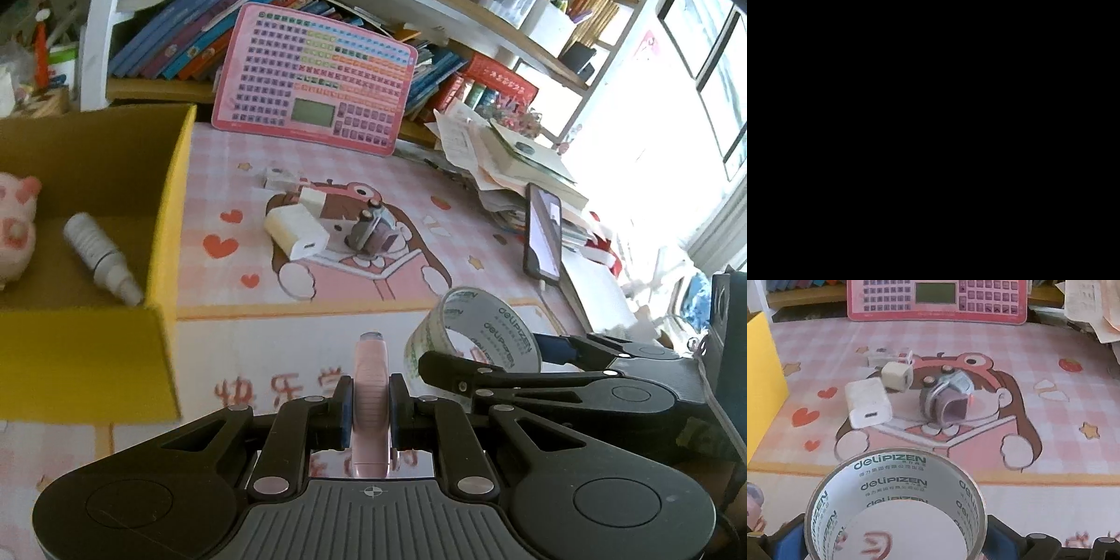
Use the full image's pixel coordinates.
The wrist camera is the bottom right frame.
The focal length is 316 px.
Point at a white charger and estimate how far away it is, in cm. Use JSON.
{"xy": [869, 405], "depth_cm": 31.9}
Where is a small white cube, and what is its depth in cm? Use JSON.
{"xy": [897, 377], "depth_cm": 36.3}
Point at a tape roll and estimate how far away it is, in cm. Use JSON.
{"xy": [895, 527], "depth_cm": 24.8}
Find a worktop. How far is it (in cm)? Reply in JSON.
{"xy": [1075, 501], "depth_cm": 24.3}
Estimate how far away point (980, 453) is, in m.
0.29
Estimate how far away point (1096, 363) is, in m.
0.40
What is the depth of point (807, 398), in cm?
38.7
